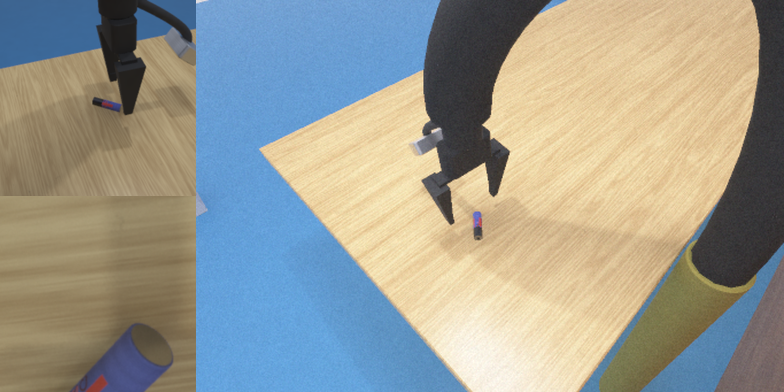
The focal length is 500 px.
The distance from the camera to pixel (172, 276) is 12 cm.
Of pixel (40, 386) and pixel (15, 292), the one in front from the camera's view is pixel (15, 292).
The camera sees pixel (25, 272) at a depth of 12 cm.
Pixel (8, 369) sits 14 cm from the camera.
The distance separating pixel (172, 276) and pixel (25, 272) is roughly 4 cm.
